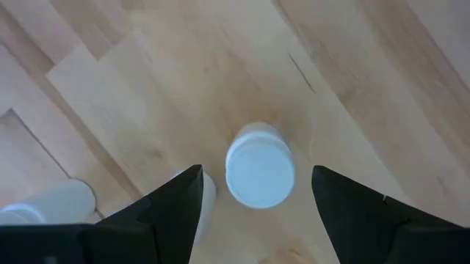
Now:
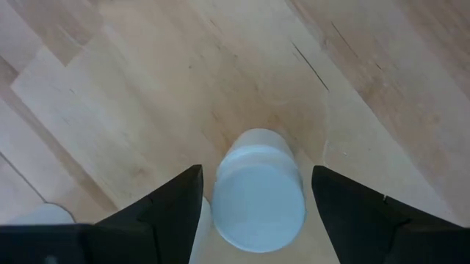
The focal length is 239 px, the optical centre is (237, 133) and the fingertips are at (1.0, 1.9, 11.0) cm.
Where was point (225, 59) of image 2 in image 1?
[234, 64]
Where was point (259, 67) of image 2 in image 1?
[261, 72]
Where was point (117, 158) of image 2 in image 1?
[135, 141]
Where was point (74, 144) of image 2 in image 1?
[100, 128]
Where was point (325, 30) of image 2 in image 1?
[315, 46]
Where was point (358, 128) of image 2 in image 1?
[337, 125]
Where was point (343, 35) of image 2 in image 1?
[328, 51]
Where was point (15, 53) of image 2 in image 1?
[53, 48]
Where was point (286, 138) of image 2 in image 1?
[280, 130]
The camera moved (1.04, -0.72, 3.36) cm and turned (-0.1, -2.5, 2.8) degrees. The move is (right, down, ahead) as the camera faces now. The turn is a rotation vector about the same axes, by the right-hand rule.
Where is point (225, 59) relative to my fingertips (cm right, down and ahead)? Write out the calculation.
In image 1: (234, 64)
Lens distortion: small
Without the rotation = (234, 64) rotated by (0.1, 2.5, -2.8) degrees = (241, 64)
Shift in x = 241 − 225 = 16 px
Pixels from centre = 241 − 237 = 4 px
Depth = (focal length × move right − pixels from centre × move ahead) / shift = (239 × 1.04 − 4 × 3.36) / 16 = (248.56 − 13.44) / 16 = 235.12 / 16 = 14.7 cm
Right of the camera = (x − centre x) × depth / focal length = (225 − 237) × 14.7 / 239 = -0.7 cm
Down from the camera = (y − centre y) × depth / focal length = (59 − 133) × 14.7 / 239 = -4.6 cm
From the fingertips = (right, down, depth) − fingertips = (-0.7, -4.6, 14.7) − (1.0, 1.9, 11.0) = (-1.7, -6.5, 3.7) cm
If I closed now, would that point be between the fingertips? no
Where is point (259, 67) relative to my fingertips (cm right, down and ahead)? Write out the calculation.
In image 1: (261, 72)
Lens distortion: small
Without the rotation = (261, 72) rotated by (0.1, 2.5, -2.8) degrees = (269, 70)
Shift in x = 269 − 259 = 10 px
Pixels from centre = 269 − 237 = 32 px
Depth = (focal length × move right − pixels from centre × move ahead) / shift = (239 × 1.04 − 32 × 3.36) / 10 = (248.56 − 107.52) / 10 = 141.04 / 10 = 14.1 cm
Right of the camera = (x − centre x) × depth / focal length = (259 − 237) × 14.1 / 239 = 1.3 cm
Down from the camera = (y − centre y) × depth / focal length = (67 − 133) × 14.1 / 239 = -3.9 cm
From the fingertips = (right, down, depth) − fingertips = (1.3, -3.9, 14.1) − (1.0, 1.9, 11.0) = (0.3, -5.8, 3.1) cm
If I closed now, would that point be between the fingertips? no
